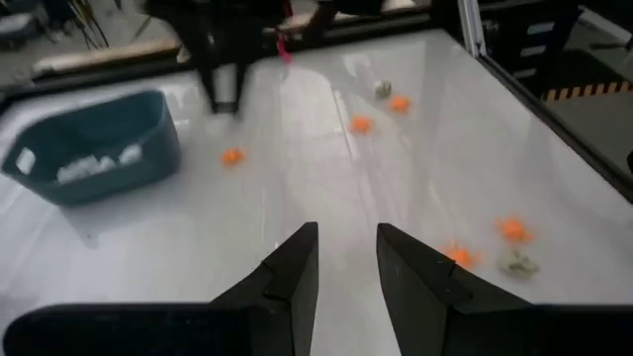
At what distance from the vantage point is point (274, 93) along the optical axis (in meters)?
0.439

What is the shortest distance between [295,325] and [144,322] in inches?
1.25

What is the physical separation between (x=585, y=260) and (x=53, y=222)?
46.5 centimetres

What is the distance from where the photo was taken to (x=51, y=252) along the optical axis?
290mm

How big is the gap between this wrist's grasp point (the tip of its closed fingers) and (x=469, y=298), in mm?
53

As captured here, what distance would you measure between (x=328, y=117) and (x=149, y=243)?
0.766 ft

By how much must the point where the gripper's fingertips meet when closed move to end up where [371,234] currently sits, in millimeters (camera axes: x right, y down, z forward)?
(33, 25, 155)

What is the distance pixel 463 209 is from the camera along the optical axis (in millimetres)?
272

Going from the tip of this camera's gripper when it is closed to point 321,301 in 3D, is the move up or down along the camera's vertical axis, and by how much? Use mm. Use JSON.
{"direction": "down", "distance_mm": 68}

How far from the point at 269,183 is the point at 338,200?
73 millimetres

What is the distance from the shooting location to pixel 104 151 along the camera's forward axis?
0.379 meters

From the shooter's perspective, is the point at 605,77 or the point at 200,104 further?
the point at 605,77

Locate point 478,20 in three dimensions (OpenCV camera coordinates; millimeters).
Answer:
(226, -228, 451)

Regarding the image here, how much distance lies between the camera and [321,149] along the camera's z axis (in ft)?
1.136

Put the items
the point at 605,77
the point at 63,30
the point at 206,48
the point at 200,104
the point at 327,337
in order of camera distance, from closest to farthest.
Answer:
1. the point at 206,48
2. the point at 327,337
3. the point at 200,104
4. the point at 605,77
5. the point at 63,30

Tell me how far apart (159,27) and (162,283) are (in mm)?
3490

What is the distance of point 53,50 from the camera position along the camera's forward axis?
2942 mm

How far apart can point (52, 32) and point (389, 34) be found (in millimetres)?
4168

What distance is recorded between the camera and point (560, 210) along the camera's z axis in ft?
0.853

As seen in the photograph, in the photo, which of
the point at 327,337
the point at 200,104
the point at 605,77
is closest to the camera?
the point at 327,337

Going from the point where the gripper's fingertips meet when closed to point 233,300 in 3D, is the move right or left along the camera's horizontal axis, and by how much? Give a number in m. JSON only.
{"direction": "left", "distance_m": 0.026}

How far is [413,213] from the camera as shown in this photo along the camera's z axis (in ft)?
0.902

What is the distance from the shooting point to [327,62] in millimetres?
481

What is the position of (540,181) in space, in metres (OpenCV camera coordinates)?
(0.197, 0.000, 0.283)

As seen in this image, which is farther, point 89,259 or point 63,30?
point 63,30

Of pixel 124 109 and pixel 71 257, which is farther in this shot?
pixel 124 109

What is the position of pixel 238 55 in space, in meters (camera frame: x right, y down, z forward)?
(-0.048, -0.074, 0.189)
